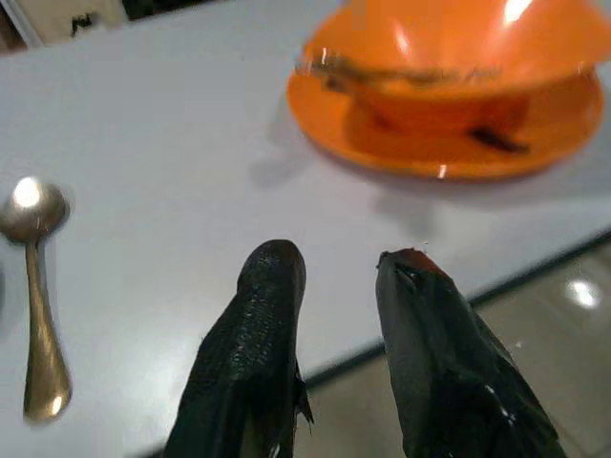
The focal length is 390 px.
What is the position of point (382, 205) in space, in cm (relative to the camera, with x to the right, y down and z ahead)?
(4.6, -1.5, 23.7)

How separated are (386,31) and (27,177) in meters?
0.315

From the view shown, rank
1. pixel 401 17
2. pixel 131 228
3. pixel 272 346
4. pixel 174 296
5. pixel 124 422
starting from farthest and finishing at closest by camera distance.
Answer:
pixel 401 17, pixel 131 228, pixel 174 296, pixel 124 422, pixel 272 346

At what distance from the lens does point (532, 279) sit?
0.194 meters

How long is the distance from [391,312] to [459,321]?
0.79 inches

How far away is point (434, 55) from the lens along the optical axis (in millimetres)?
310

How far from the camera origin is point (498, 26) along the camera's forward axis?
289 mm

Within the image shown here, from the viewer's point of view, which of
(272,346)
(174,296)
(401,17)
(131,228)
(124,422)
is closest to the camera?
(272,346)

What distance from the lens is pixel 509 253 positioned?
200 millimetres

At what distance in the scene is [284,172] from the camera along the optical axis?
0.902 ft

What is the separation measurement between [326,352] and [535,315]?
0.112 m

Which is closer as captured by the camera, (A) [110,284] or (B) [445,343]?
(B) [445,343]

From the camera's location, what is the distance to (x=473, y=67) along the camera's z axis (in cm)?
29.4

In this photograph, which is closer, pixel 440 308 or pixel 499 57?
pixel 440 308

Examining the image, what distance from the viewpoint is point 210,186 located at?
0.276 metres

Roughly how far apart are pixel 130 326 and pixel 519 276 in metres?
0.198

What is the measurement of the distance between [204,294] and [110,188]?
0.139 metres

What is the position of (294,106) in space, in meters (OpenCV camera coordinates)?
(-0.009, -0.091, 0.285)

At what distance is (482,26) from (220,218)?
24.8 cm

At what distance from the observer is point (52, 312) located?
212 millimetres

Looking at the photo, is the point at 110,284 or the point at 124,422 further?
the point at 110,284

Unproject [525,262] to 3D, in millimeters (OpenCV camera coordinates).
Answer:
(110, 17, 195)

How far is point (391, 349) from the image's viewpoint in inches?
3.36
